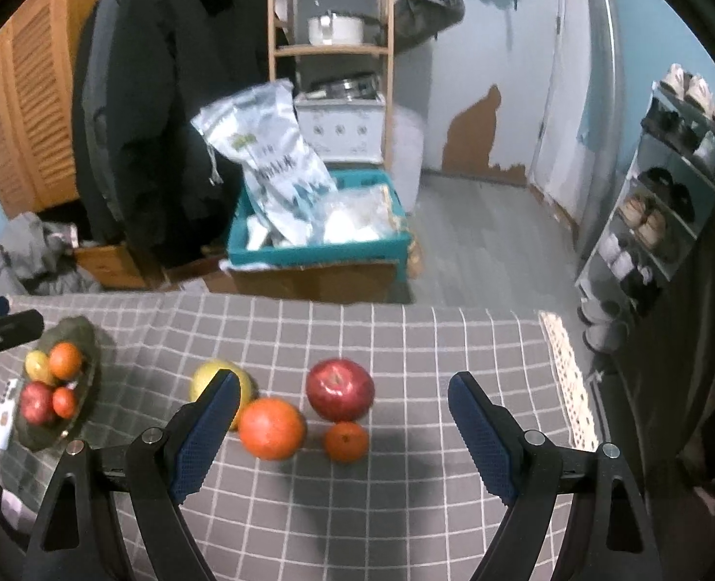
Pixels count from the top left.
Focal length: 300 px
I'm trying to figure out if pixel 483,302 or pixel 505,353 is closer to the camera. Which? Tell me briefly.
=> Measured from the camera, the closer of pixel 483,302 and pixel 505,353 is pixel 505,353.
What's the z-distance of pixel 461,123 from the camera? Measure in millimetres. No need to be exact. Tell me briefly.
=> The camera is separated from pixel 461,123 by 1349 millimetres.
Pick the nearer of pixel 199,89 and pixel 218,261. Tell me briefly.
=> Between pixel 199,89 and pixel 218,261, the lens is nearest to pixel 199,89.
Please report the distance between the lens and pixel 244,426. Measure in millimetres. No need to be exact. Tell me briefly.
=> The estimated depth of pixel 244,426 from the camera is 254 millimetres.
